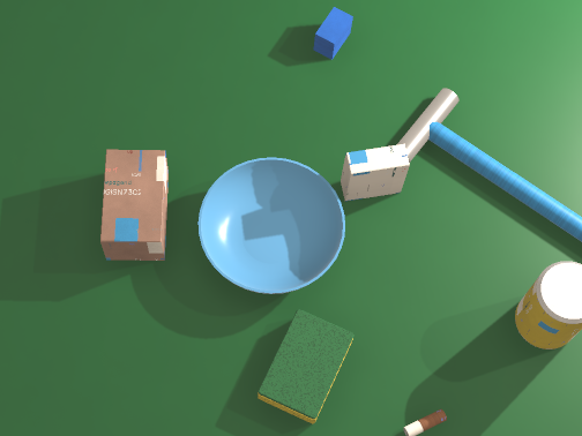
[request] Can you tell if the hammer seen at [506, 178] is more than 2.5 meters away from the camera? (Y/N)
[reply] N
[request] How far is the sponge seen at [305, 366] from me, looking through this camera? Use meters.
[reply] About 1.26 meters
[request] How far from the sponge seen at [305, 366] is the box seen at [374, 172]? Use meters.
[reply] About 0.25 meters
[request] Next, the distance between the block seen at [333, 32] and the hammer seen at [506, 178]. Use meters.
[reply] About 0.29 meters
[request] What depth does the camera see the block seen at [333, 32] at? Use meters.
[reply] About 1.43 meters
